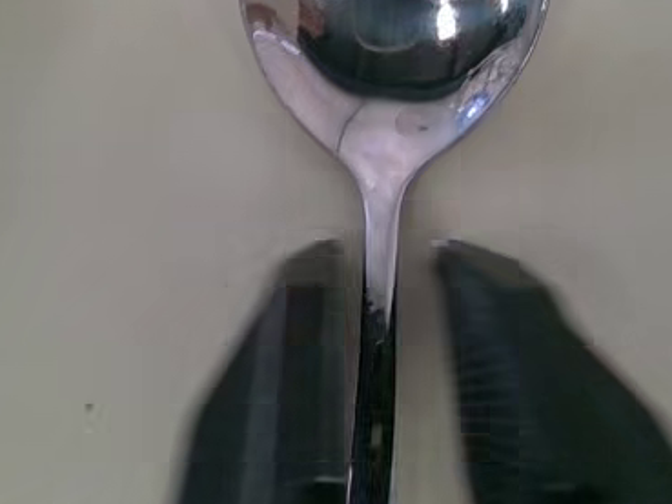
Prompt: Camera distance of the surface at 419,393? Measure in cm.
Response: 9.7

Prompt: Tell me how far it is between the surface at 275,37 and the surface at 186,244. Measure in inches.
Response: 1.4

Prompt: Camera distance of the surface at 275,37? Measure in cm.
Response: 10.0

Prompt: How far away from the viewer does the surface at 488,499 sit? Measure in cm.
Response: 7.5

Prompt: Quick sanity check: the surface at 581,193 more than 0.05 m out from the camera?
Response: Yep.

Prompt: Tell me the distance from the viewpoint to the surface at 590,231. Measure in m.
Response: 0.112

